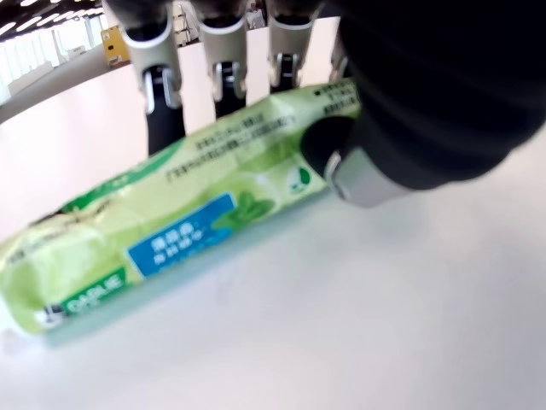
Input: I need to know if the spot at pixel (x=191, y=190) is closer than 4 centimeters to the camera. Reply YES or NO.
Output: NO
Input: Which one is closer up, the spot at pixel (x=271, y=233) or the spot at pixel (x=157, y=178)?
Output: spot at pixel (x=157, y=178)
Input: Next, the distance between the spot at pixel (x=271, y=233) and the spot at pixel (x=191, y=190). (in cm) Digits only.
Output: 3.1
